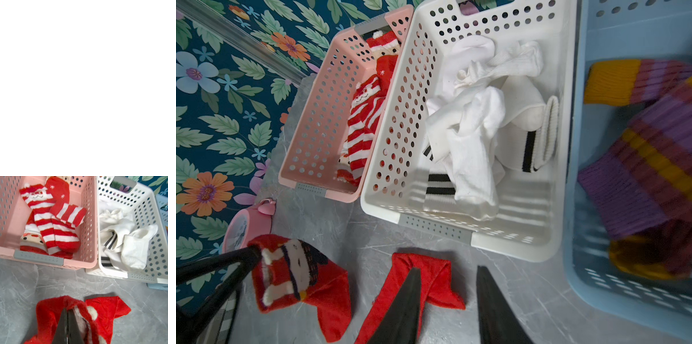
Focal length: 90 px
**The white basket @ <160, 245> or point <83, 272>: which one is nearer the camera? Answer in JSON.**
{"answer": "point <83, 272>"}

**Check if point <95, 274> is closer to camera than point <78, 310>. Answer in JSON.**
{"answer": false}

**Estimate the real-world distance between point <83, 272> and the white basket @ <160, 245>. Give it in metres. Answer in JSON.**
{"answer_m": 0.233}

